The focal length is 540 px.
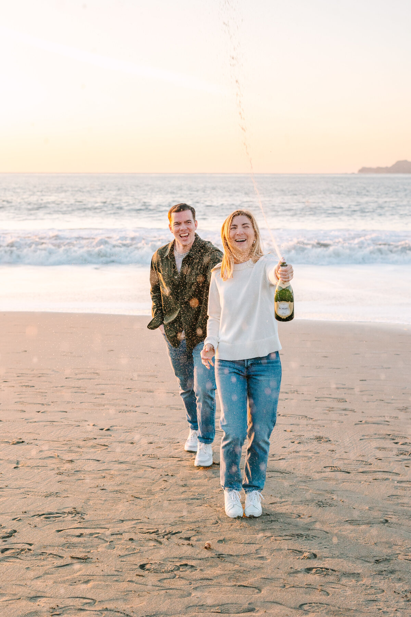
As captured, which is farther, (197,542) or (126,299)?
(126,299)

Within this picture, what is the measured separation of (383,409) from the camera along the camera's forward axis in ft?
17.1

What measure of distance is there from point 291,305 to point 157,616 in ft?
5.61

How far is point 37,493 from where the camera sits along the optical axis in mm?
3559

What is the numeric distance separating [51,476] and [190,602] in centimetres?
166

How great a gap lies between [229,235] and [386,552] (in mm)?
1976

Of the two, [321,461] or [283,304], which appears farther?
[321,461]

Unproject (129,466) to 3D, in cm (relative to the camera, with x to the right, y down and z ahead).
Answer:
(-56, 117, 400)

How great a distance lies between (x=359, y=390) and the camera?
5.72m

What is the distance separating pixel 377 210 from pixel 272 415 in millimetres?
44707

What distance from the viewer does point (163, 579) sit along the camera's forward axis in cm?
266

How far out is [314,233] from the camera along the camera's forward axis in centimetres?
2486

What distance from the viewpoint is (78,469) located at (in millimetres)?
3932

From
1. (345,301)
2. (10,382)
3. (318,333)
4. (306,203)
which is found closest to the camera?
(10,382)

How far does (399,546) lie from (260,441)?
0.94 meters

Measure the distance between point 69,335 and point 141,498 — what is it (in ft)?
16.3

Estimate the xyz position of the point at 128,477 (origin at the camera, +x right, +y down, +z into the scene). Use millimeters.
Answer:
(-548, 1197, 3830)

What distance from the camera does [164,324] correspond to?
13.1 feet

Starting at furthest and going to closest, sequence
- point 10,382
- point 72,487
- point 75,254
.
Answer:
point 75,254
point 10,382
point 72,487

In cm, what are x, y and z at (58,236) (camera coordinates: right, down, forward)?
(-602, -294, 2212)

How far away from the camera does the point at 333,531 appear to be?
10.3 feet

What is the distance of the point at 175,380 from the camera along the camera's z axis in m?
6.11

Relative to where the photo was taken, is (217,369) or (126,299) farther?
(126,299)
